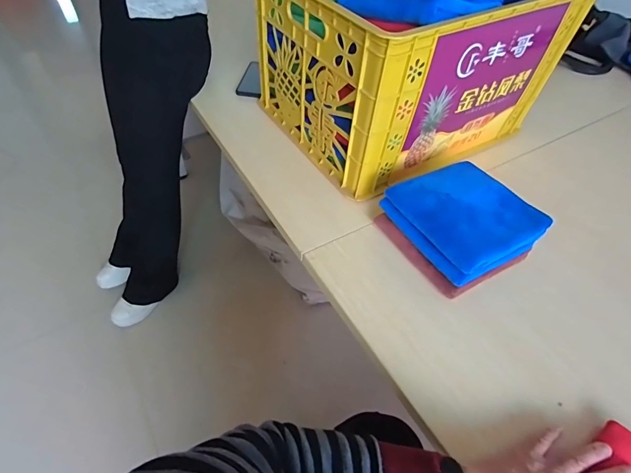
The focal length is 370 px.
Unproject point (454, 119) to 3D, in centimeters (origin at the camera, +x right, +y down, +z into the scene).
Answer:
(23.9, -20.4, 66.2)

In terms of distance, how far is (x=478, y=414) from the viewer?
0.45 meters

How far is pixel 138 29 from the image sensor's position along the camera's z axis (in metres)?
0.93

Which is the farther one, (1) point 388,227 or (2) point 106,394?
(2) point 106,394

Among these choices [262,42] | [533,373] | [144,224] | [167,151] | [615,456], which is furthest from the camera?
[144,224]

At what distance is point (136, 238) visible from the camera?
1343 mm

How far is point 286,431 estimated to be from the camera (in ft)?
1.17

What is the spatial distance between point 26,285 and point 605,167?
8.013ft

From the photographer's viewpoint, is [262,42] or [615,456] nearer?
[615,456]

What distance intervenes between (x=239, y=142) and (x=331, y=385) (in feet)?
2.85

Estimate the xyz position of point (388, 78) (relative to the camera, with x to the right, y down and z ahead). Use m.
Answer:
(0.095, -0.212, 0.502)

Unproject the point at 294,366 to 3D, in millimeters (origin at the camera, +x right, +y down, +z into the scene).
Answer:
(-78, 450, 1294)

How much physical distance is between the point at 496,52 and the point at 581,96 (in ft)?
1.85

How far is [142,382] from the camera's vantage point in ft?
4.31

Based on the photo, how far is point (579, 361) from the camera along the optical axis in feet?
1.80

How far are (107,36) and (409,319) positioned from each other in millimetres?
1044

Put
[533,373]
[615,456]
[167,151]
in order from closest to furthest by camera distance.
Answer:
[615,456], [533,373], [167,151]

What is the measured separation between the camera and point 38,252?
6.305 feet

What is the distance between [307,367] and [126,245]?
81.3 centimetres

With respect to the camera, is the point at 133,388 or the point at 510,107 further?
the point at 133,388

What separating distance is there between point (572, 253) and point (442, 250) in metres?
0.27

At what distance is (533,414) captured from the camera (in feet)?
1.50

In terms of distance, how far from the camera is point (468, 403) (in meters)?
0.46
